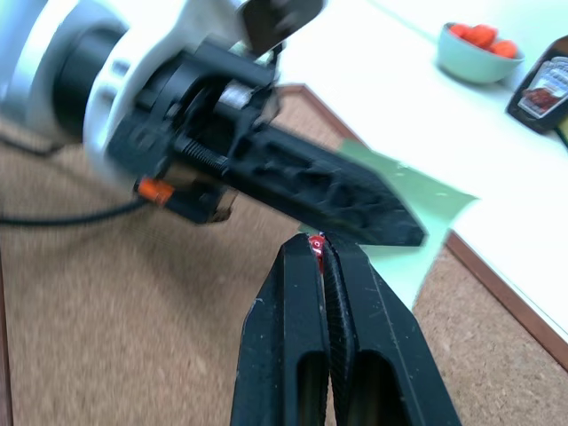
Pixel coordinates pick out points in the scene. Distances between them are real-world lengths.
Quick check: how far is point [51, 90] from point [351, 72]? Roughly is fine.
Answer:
Just about 42 centimeters.
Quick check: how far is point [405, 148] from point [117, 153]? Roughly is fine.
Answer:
Just about 32 centimeters.
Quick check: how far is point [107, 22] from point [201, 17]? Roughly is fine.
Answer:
Just about 3 centimeters.
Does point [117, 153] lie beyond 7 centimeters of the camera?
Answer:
Yes
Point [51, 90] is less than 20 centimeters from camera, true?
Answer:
Yes
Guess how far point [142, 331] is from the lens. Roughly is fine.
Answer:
16 centimeters or so.
